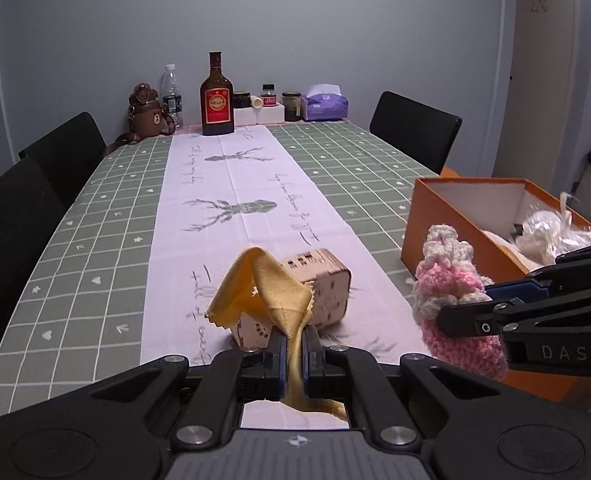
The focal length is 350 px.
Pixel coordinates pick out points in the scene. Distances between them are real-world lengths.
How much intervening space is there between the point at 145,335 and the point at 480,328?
1.021 ft

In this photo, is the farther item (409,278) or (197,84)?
(197,84)

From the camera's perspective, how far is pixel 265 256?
0.505 feet

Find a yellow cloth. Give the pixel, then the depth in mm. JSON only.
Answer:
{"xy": [266, 287], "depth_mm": 150}

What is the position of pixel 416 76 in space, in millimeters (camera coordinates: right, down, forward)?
(482, -660, 1227)

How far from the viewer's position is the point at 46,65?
832 mm

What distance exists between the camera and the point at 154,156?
0.820 m

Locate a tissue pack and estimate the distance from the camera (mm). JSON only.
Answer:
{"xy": [326, 104], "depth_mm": 1110}

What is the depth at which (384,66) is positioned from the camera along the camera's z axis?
3.864ft

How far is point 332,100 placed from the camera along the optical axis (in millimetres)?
1113

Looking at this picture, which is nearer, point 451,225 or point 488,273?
point 488,273

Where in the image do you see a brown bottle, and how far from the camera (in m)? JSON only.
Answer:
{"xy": [217, 99], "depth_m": 0.930}

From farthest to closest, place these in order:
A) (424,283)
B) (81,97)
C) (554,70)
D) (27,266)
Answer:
(554,70) > (81,97) > (27,266) > (424,283)

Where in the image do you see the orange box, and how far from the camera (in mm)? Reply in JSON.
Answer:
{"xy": [417, 225], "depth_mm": 408}

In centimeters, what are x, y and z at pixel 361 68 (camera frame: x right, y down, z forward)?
(24.0, -63.8, 116.0)

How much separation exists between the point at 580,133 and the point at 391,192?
2.208 meters

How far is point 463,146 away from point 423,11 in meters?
0.663

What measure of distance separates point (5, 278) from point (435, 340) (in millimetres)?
517

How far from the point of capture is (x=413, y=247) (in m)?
0.421

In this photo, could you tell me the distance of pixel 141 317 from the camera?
0.352 metres

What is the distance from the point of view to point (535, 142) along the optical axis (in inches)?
84.76
